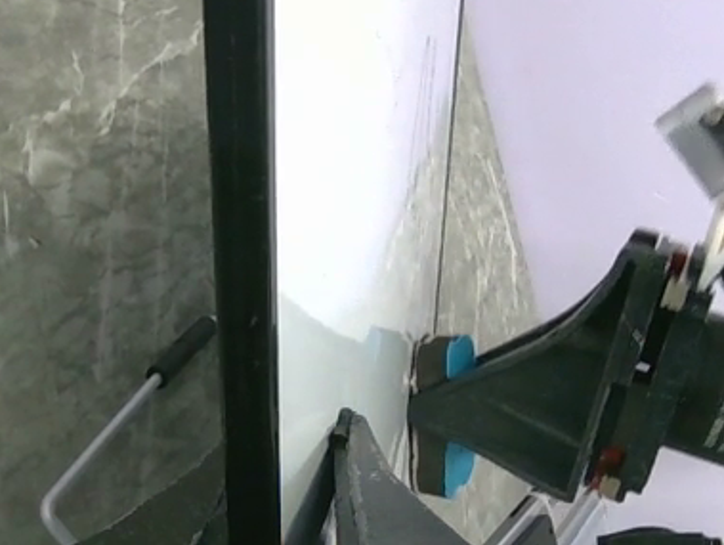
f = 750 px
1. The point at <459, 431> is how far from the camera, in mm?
Approximately 317 mm.
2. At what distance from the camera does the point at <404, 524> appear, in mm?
Looks like 88 mm.
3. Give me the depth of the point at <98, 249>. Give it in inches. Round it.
Looks like 12 in.
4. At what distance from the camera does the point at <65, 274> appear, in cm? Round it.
About 30 cm from the camera.
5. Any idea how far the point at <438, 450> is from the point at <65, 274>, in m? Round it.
Close to 0.17 m.
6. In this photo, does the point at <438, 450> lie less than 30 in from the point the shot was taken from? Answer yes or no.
Yes
